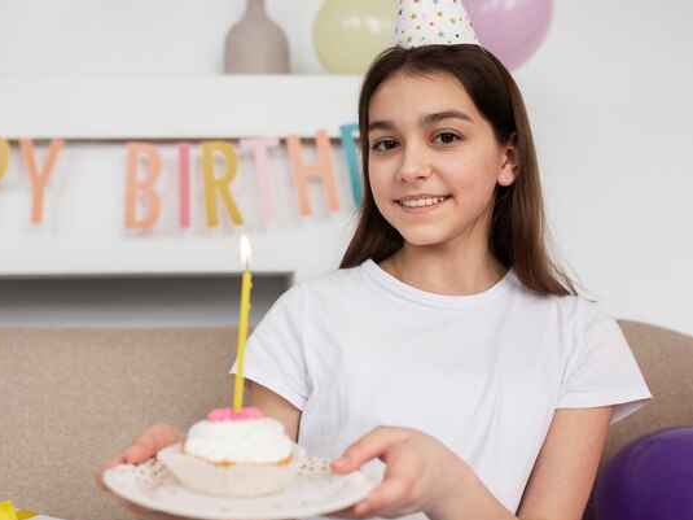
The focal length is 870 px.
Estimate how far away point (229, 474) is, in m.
0.656
